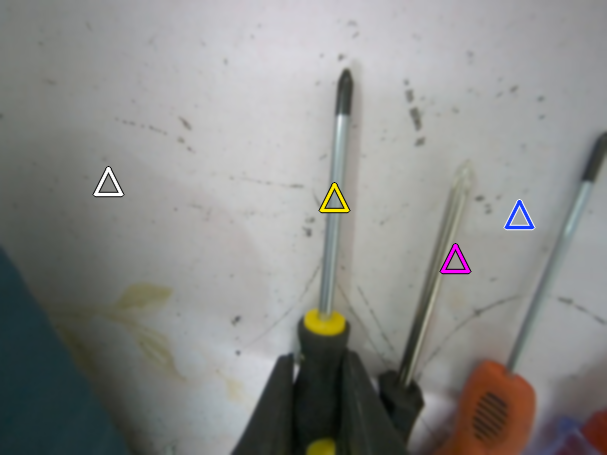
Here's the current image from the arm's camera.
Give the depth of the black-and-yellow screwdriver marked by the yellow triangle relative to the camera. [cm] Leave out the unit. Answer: 8.5
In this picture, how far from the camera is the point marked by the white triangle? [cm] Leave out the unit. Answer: 10.7
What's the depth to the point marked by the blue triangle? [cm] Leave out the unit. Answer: 7.8
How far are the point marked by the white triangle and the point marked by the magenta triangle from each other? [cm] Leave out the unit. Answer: 13.5
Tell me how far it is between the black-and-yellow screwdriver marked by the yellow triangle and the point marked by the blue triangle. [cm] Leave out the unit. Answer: 5.9
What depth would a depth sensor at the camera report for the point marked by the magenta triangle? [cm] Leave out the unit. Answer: 8.4
